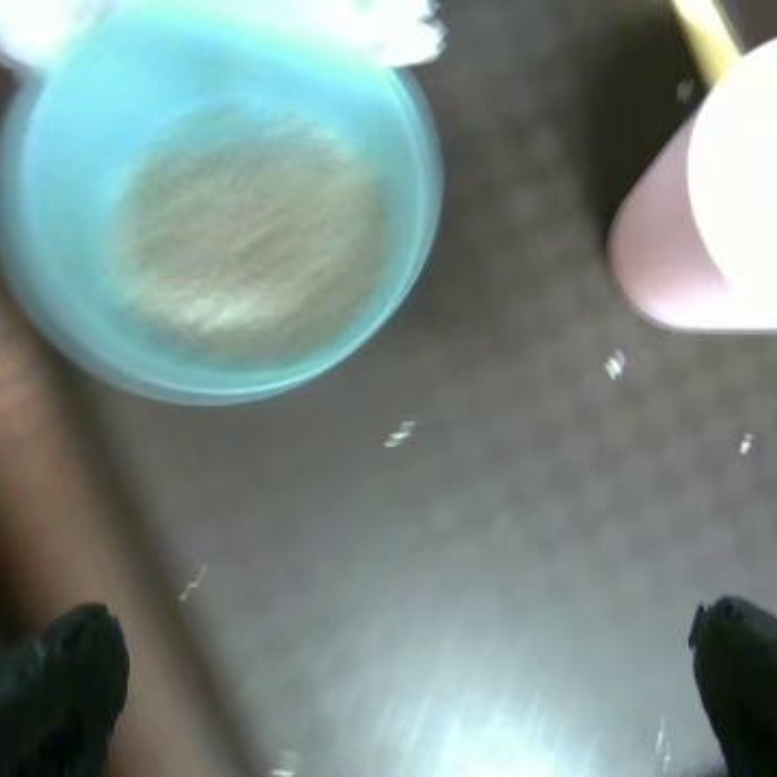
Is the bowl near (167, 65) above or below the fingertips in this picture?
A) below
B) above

B

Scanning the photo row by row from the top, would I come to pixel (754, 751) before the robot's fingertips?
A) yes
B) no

B

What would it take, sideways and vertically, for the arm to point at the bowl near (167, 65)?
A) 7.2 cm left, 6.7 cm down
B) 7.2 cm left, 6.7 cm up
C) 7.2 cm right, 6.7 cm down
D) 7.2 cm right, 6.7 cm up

B

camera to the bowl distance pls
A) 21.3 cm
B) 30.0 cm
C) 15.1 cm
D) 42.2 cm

A

